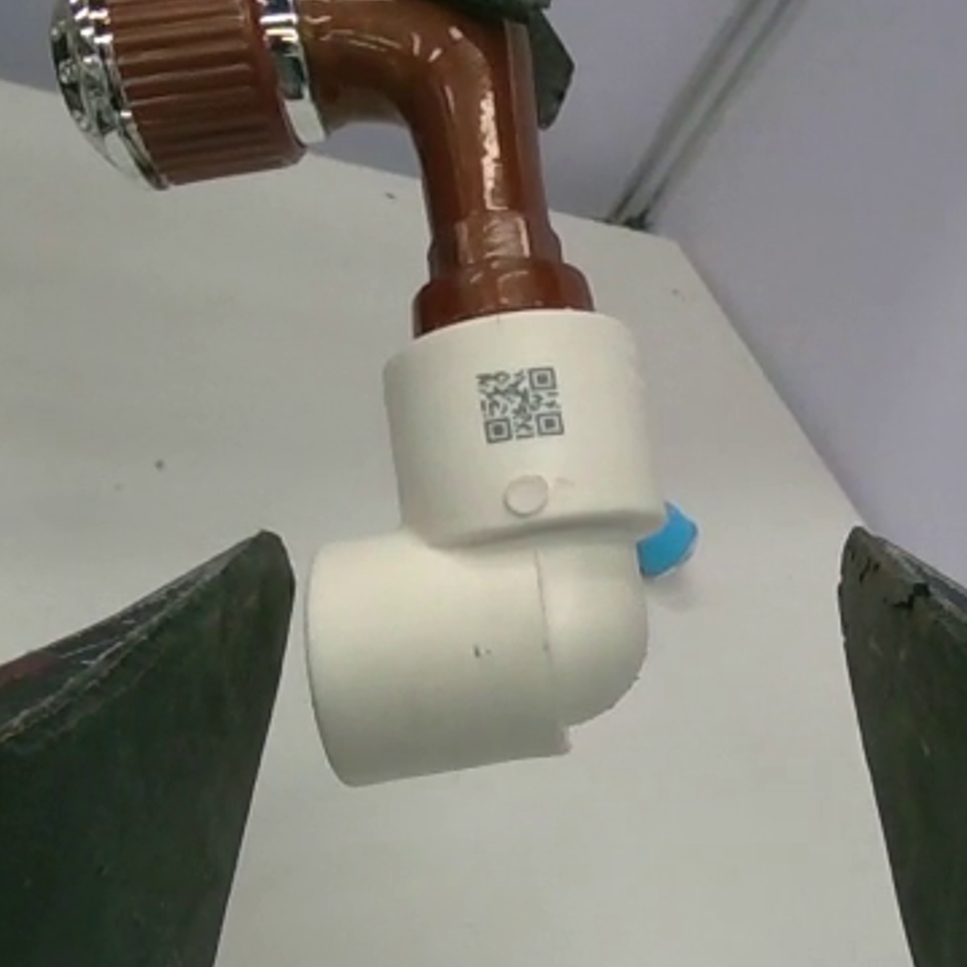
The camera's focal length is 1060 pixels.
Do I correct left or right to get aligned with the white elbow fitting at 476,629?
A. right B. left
B. left

